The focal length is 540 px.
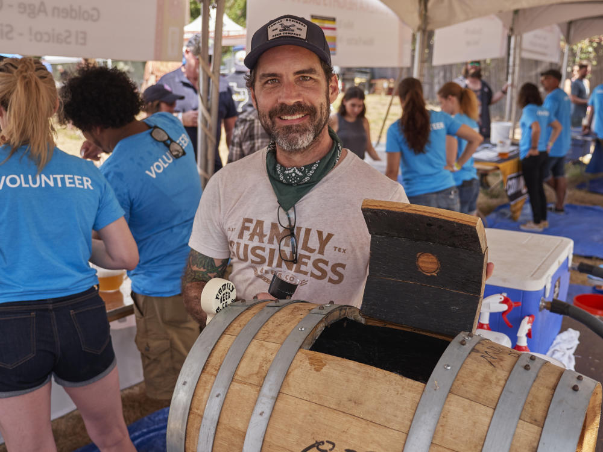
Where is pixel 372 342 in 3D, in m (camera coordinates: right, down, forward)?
(0.16, 0.26, 1.20)

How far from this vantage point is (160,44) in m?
2.94

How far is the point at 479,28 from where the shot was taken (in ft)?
23.5

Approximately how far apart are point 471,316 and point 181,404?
0.63 metres

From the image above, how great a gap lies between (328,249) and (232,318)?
46 centimetres

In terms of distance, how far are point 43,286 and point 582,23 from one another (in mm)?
11998

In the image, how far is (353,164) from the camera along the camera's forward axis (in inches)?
66.0

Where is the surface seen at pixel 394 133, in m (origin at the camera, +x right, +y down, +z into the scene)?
(0.78, -0.78, 4.49)

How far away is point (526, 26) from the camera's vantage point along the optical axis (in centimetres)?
907

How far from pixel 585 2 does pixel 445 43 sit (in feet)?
12.2

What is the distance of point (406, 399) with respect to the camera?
0.93 metres

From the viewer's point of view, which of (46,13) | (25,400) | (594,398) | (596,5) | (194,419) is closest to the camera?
(594,398)

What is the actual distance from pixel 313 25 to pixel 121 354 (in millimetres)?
2587

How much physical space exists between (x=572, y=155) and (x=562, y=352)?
1090cm

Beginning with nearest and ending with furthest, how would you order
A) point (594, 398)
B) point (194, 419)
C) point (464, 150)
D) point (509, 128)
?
point (594, 398), point (194, 419), point (464, 150), point (509, 128)

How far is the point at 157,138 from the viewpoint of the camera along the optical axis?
2621mm

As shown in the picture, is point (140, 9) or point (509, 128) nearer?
point (140, 9)

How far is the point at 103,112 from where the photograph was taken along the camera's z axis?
2.54 metres

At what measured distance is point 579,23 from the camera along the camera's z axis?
35.8 ft

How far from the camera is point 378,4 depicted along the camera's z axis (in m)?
4.57

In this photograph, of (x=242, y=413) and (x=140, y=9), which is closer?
(x=242, y=413)

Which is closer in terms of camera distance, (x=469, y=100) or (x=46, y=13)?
(x=46, y=13)

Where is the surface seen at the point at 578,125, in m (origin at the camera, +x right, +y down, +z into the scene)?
(6.90, -2.50, 13.34)
